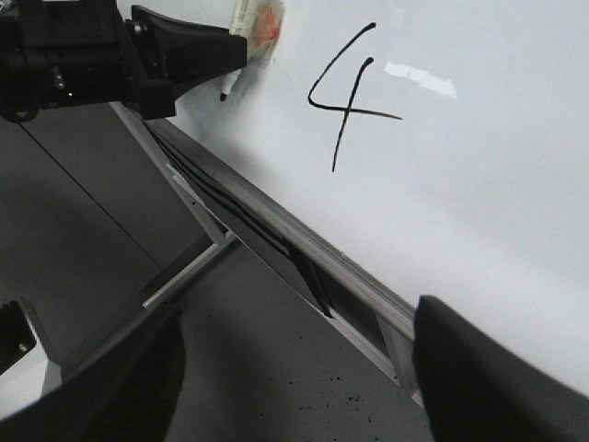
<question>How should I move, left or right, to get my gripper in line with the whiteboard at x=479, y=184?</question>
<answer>Relative to the end effector, the whiteboard at x=479, y=184 falls on the right.</answer>
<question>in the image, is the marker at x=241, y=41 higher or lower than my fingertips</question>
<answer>The marker at x=241, y=41 is higher in the image.</answer>
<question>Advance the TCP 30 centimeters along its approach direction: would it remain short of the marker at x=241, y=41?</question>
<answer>nope</answer>
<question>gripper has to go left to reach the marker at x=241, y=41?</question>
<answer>yep</answer>
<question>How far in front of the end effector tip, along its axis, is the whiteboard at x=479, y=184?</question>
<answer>Projected onto the approach axis, the distance from the fingertips to the whiteboard at x=479, y=184 comes to 12.8 centimeters.</answer>
